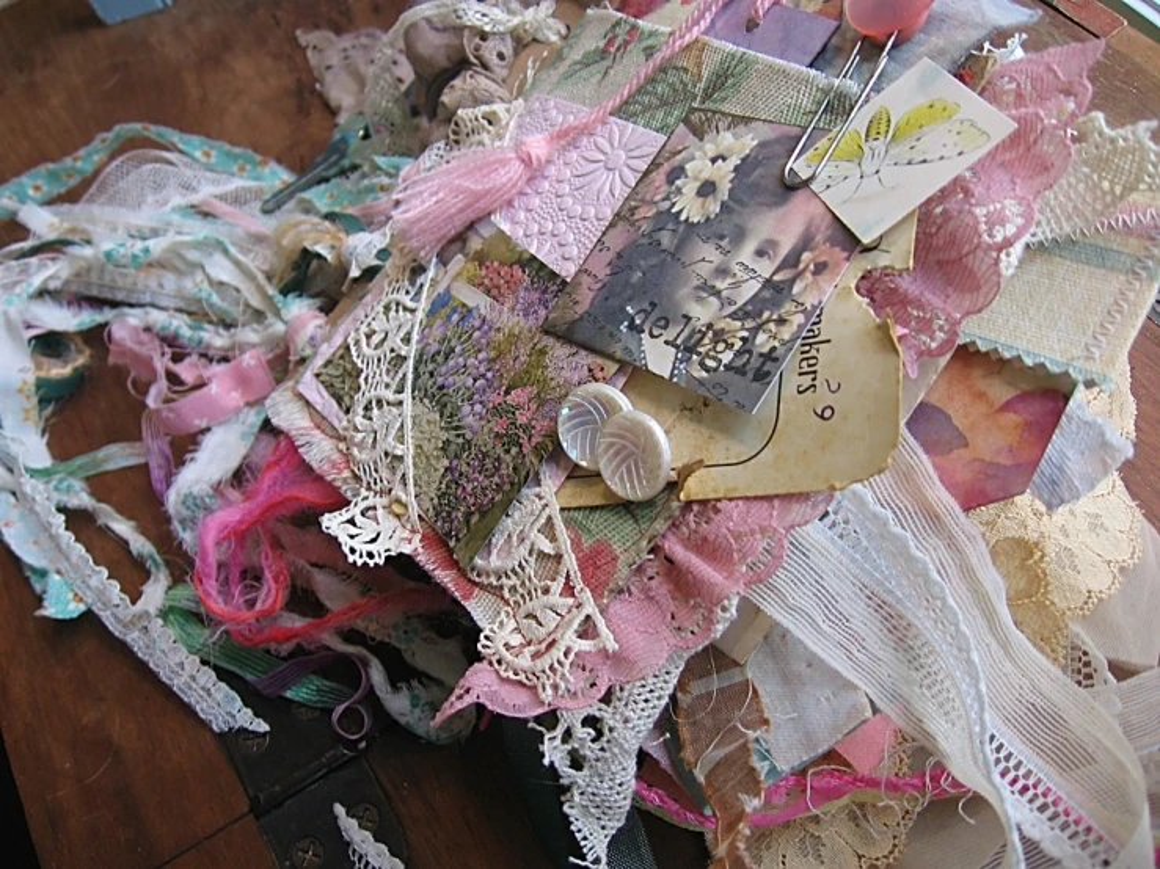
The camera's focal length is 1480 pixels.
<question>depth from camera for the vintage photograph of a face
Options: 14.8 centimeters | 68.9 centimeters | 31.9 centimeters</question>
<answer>31.9 centimeters</answer>
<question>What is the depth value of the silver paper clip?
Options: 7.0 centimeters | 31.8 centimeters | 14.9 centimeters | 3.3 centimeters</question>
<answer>31.8 centimeters</answer>
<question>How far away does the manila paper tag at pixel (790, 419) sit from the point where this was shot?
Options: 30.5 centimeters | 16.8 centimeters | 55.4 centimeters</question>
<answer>30.5 centimeters</answer>
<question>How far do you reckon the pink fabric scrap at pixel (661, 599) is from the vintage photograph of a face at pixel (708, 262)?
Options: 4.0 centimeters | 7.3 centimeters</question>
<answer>7.3 centimeters</answer>
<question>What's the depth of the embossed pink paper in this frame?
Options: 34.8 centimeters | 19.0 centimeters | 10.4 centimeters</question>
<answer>34.8 centimeters</answer>
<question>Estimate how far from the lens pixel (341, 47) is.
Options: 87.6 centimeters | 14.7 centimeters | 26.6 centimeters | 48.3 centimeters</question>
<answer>48.3 centimeters</answer>
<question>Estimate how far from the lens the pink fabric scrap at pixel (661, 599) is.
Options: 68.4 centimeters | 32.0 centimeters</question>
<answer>32.0 centimeters</answer>
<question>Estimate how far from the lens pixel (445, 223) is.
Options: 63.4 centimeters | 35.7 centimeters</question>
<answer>35.7 centimeters</answer>
